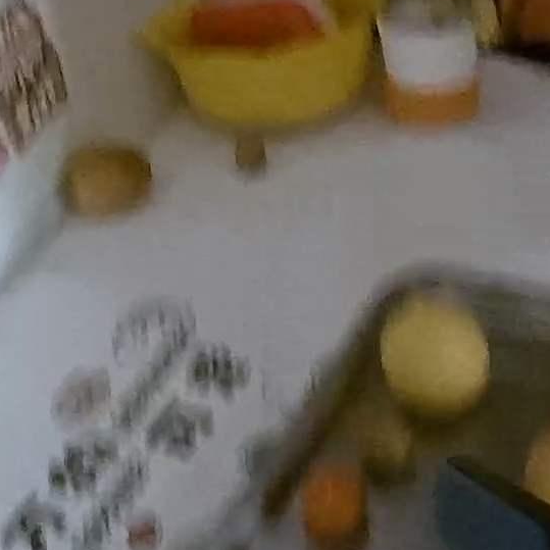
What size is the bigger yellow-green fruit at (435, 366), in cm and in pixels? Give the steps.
Real span ≈ 6.3 cm
Opposite edges: (435, 297), (435, 416)
Apparent span = 416 − 297 = 119 px
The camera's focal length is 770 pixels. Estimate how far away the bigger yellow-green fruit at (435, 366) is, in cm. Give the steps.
Distance from the camera = focal length × real span / apparent span = 770 × 6.3 / 119 = 40.8 cm
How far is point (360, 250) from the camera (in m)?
0.52
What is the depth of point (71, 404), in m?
0.46
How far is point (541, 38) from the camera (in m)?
0.86
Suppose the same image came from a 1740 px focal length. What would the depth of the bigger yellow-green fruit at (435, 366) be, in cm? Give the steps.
Distance from the camera = focal length × real span / apparent span = 1740 × 6.3 / 119 = 92.1 cm
